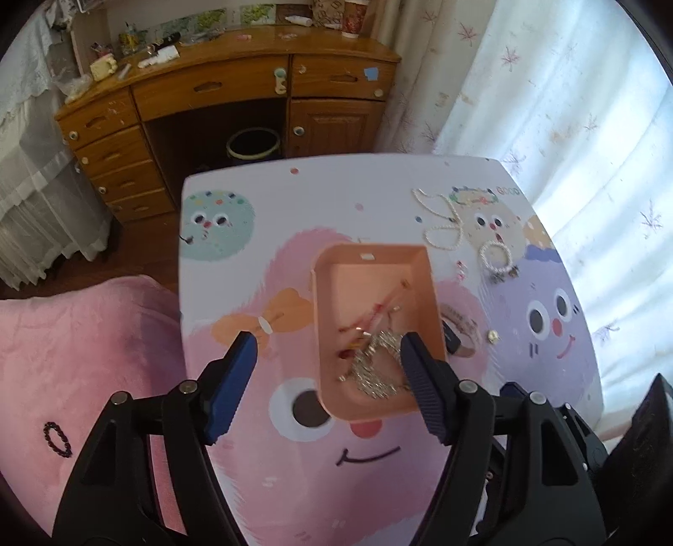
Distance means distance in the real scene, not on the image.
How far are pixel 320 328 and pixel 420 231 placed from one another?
0.21m

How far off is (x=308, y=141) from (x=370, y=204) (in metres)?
0.63

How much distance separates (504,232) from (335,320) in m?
0.35

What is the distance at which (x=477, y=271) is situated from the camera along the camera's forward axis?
337 millimetres

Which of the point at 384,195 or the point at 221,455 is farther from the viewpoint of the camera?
the point at 384,195

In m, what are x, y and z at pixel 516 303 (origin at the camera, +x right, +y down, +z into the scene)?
(0.287, 0.060, 0.322)

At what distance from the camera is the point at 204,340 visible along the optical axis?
0.25m

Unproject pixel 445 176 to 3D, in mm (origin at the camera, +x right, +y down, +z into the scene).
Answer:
(212, -162, 427)

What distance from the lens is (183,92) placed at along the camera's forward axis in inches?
21.77

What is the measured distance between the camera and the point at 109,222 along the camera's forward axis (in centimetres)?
92.0

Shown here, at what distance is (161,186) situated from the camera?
84.9 centimetres

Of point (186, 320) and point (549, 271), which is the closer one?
point (186, 320)

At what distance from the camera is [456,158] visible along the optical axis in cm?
46.6

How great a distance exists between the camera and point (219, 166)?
113.3cm

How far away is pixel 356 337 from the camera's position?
27.1 cm

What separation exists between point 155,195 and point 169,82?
51.5 centimetres

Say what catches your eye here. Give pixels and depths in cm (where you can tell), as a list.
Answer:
- pink blanket (84, 357)
- small gold stud (492, 334): 29.2 cm
- pearl necklace (443, 230)
- wooden dresser (236, 92): 61.9 cm
- dark clasp (451, 339): 27.8 cm
- silver chain (378, 370)

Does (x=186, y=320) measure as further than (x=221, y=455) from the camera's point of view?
Yes
